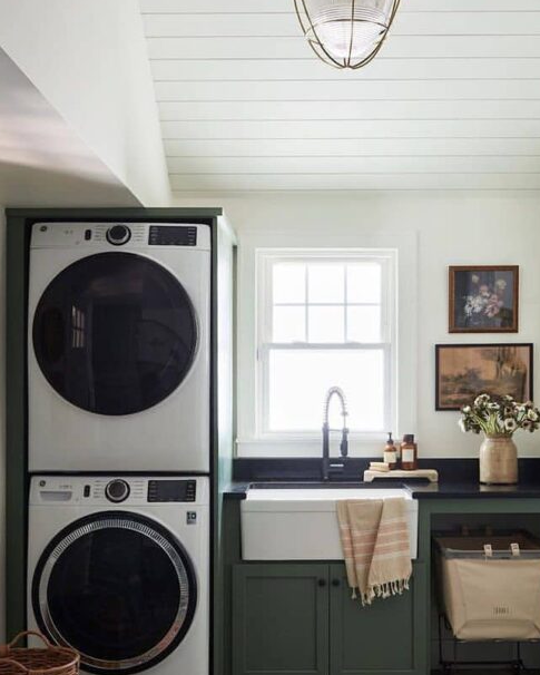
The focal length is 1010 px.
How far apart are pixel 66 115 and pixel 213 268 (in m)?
1.34

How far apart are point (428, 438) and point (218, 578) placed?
137 centimetres

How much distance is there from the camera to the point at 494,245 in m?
4.95

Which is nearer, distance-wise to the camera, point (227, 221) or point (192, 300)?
point (192, 300)

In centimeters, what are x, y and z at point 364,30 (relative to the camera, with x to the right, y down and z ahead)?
(26, -84, 280)

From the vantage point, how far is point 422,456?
16.0ft

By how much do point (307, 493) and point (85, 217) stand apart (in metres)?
1.53

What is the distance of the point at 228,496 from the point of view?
4.24 meters

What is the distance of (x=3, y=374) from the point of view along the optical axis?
4.08 m

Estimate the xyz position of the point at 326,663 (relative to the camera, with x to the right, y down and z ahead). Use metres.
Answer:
(0.24, 1.39, 4.23)

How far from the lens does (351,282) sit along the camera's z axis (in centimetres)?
502

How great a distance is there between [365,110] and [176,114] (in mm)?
824

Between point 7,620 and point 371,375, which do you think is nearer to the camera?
point 7,620

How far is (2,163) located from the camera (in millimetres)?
3371

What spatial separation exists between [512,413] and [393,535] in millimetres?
890

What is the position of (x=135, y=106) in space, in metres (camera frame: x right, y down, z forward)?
(-0.52, -0.89, 3.96)

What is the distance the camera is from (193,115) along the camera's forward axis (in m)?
4.47

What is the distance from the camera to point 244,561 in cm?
425

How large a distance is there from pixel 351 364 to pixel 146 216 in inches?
55.4

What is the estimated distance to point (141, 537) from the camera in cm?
394

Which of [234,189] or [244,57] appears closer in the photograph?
[244,57]
